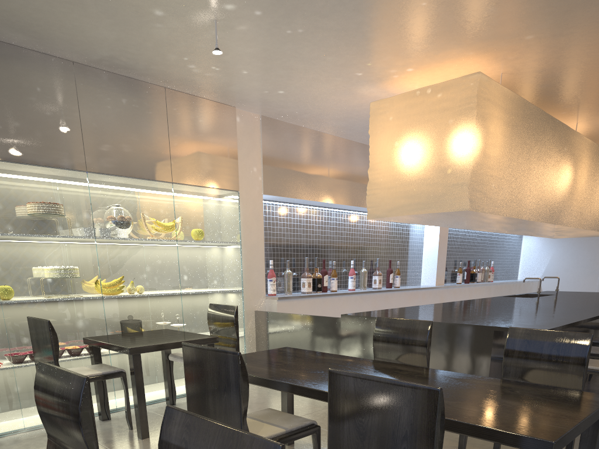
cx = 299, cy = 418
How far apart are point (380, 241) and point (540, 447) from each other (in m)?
2.80

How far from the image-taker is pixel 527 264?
4.91 metres

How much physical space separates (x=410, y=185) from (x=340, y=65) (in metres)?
0.46

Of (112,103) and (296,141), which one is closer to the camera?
(112,103)

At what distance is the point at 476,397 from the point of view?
0.93 meters

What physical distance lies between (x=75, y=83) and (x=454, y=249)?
10.1ft

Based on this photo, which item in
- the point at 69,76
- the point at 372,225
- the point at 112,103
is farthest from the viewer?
the point at 372,225

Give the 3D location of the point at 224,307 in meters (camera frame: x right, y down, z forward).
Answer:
(-0.32, -0.47, 2.03)

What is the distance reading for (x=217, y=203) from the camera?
2.12 metres

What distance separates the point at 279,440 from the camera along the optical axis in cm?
102

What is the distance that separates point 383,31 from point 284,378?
113 centimetres

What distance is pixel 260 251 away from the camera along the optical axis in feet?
7.73

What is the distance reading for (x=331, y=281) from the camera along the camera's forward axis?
282cm

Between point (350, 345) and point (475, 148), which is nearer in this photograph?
point (475, 148)

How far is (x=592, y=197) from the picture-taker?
263 cm

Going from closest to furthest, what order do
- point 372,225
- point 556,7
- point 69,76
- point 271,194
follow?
point 556,7
point 69,76
point 271,194
point 372,225

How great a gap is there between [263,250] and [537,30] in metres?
1.33

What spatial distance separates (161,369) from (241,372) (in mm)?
1283

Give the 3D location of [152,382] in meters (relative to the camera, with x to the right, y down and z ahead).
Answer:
(-0.63, -0.15, 2.07)

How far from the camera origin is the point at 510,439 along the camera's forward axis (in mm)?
740

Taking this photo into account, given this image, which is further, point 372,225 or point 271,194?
point 372,225

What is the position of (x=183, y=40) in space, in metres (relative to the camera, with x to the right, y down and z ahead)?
(-0.35, -1.15, 1.47)

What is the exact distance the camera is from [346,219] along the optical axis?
2.94m
